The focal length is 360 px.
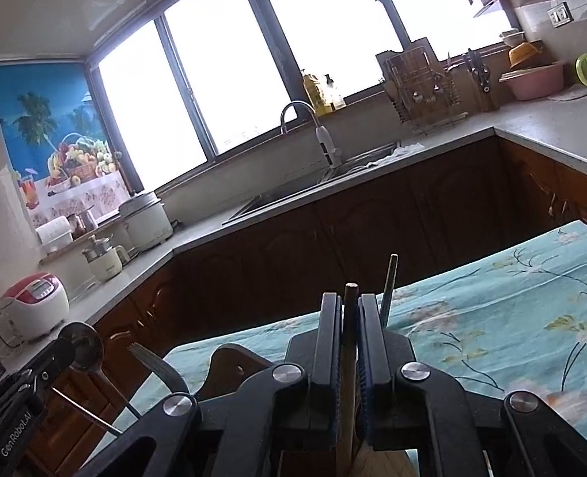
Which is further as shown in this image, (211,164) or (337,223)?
(211,164)

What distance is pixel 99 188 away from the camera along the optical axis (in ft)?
6.230

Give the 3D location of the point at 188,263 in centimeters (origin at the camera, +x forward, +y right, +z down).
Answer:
(148.0, -45.5, 11.1)

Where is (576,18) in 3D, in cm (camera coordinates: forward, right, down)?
(78.8, 101.1, -80.0)

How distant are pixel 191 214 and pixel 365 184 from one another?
1208mm

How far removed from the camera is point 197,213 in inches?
78.75

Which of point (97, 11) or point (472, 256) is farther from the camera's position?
point (97, 11)

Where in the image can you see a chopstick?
[349,306]

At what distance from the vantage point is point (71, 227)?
61.81 inches

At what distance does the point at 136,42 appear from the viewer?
182.0cm

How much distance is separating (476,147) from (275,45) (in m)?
1.168

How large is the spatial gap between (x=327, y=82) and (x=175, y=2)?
1.086 metres

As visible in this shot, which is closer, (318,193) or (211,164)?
(318,193)

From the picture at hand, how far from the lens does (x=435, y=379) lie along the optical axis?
0.072 m

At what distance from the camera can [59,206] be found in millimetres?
1600

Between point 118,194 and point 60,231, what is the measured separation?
62.1 centimetres

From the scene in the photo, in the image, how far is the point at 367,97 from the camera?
1531 millimetres

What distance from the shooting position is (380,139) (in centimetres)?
159.2
